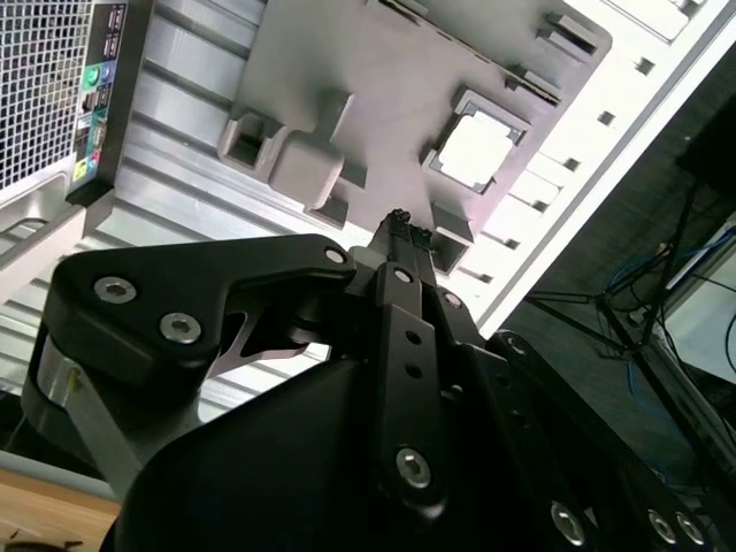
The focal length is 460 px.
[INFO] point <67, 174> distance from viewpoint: 31.3 cm
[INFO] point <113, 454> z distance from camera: 6.8 cm
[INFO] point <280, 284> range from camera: 9.9 cm
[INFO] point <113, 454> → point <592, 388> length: 179.4 cm
